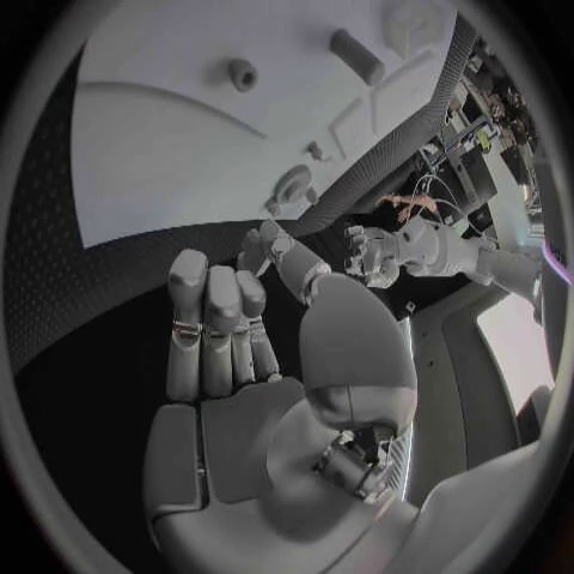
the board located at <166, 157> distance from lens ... 3.2 in.
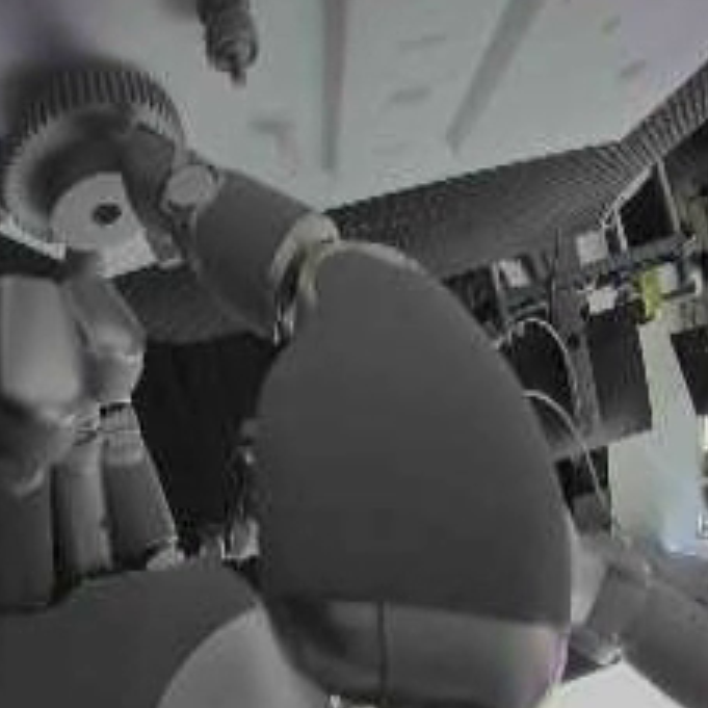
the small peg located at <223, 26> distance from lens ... 3.3 in.
